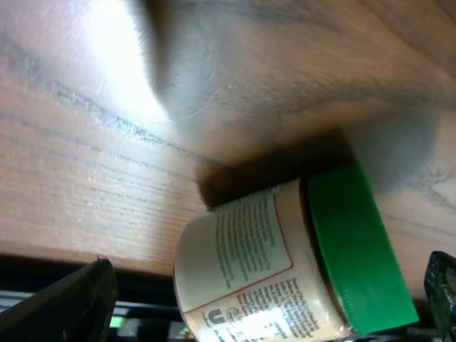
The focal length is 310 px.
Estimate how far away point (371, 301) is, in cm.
10.7
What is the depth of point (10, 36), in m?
0.09
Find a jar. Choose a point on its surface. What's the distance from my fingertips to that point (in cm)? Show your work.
Where the fingertips would meet: pixel (263, 282), depth ≈ 9.5 cm
Jar: pixel (289, 275), depth ≈ 11.1 cm
Ahead = object depth - fingertip depth = 11.1 - 9.5 = 1.6 cm
Right of the fingertips ≈ 0.9 cm
Down from the fingertips ≈ 0.3 cm
Straight-line distance = sqrt(ahead^2 + right^2 + down^2) = sqrt(1.6^2 + 0.9^2 + 0.3^2) = 1.9 cm
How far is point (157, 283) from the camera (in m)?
0.22
